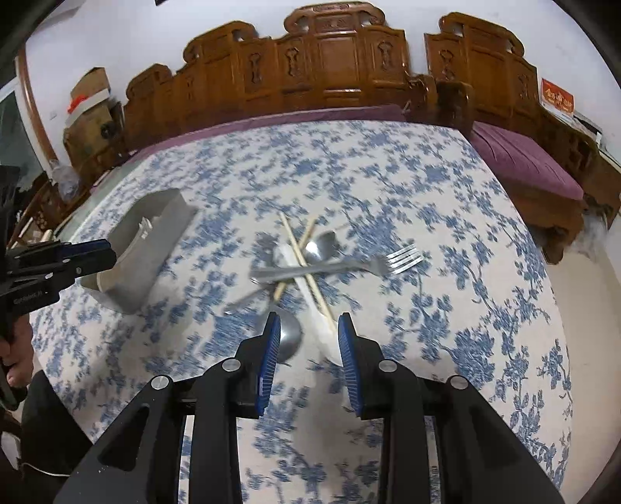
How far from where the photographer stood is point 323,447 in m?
0.142

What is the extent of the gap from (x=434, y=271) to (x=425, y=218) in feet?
0.287

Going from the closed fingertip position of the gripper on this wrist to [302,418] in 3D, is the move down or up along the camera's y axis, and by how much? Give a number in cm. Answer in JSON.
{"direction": "down", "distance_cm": 8.8}

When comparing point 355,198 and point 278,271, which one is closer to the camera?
point 278,271

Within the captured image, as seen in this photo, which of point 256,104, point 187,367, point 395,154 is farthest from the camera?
point 256,104

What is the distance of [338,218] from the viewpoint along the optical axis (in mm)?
304

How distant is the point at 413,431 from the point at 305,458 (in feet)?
0.465

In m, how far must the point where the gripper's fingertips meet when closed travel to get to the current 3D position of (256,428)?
0.113

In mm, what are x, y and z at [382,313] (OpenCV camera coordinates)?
(68, 48, 210)

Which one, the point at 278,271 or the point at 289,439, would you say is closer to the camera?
the point at 289,439

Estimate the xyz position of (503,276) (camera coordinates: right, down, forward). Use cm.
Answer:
(22.4, 1.7, 20.7)

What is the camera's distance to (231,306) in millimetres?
240

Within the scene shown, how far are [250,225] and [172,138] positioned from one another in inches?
61.66

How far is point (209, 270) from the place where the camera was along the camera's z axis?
0.278 metres

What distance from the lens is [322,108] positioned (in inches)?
41.26

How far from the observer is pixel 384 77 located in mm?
884

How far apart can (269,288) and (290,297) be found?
26 mm

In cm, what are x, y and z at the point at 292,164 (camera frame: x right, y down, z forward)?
(-3.1, -18.3, 42.3)

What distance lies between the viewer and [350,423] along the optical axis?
15.2 cm

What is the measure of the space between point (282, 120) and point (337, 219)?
95.2cm

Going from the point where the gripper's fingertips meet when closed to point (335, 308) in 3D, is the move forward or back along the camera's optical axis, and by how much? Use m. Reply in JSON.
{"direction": "forward", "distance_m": 0.093}

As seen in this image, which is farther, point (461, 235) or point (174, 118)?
point (174, 118)

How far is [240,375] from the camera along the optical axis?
7.5 centimetres

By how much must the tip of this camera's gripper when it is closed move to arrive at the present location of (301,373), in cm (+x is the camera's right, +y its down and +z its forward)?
(-0.7, 5.8, 5.6)

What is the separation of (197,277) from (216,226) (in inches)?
3.70

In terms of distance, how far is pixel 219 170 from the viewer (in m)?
0.470

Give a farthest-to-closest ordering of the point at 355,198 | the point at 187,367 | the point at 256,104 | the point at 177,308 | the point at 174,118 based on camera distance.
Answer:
the point at 174,118
the point at 256,104
the point at 355,198
the point at 177,308
the point at 187,367
